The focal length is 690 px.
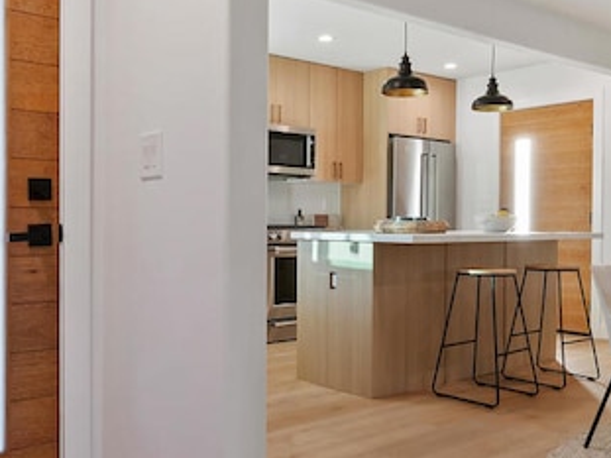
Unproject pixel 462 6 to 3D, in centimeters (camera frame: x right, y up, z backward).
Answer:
(97, 137, -427)

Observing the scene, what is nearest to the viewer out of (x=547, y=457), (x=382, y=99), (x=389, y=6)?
(x=547, y=457)

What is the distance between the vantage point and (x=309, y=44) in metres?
5.68

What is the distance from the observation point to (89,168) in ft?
7.42

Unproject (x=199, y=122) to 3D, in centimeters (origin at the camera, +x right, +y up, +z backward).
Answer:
(-28, 28, -182)

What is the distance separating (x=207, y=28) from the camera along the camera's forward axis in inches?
70.0

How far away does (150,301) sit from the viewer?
6.70 feet

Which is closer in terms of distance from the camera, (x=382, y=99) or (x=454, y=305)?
(x=454, y=305)

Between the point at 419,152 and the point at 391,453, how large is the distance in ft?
13.7

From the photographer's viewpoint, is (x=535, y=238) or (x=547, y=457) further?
(x=535, y=238)

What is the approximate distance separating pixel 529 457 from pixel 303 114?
155 inches

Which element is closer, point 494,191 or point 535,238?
point 535,238

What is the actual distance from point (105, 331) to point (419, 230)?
2253 millimetres

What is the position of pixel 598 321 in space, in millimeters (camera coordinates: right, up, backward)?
(2501, -787, -5960)

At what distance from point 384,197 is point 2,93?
15.8 feet

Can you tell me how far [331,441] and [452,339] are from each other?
4.92 feet

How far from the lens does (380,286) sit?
4027 mm

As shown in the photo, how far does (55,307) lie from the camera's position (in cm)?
222

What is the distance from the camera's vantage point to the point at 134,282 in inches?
83.6

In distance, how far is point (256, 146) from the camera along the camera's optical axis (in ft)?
5.82

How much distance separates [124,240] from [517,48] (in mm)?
3510

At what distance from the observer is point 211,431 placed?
1.77 meters

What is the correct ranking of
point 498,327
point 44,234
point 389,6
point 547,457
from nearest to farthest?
point 44,234, point 547,457, point 389,6, point 498,327
